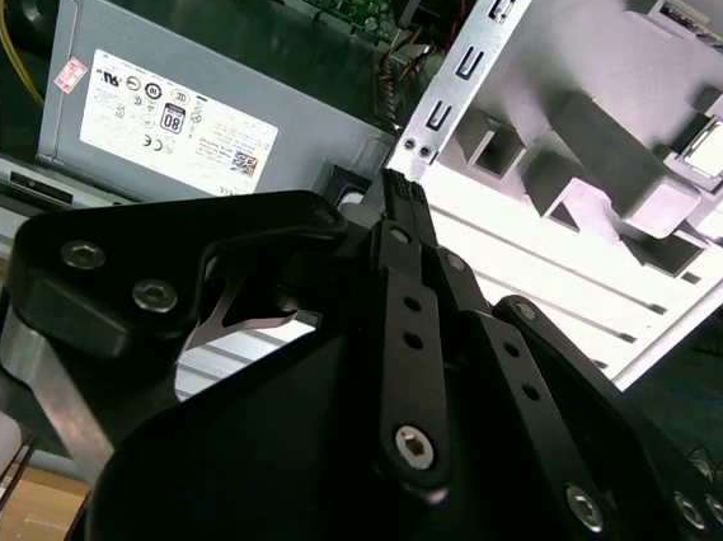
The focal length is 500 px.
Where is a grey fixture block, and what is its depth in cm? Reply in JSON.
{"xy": [651, 197], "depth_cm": 23.5}
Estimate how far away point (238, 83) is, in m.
0.203
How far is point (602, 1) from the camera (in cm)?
31.8
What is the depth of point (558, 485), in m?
0.065
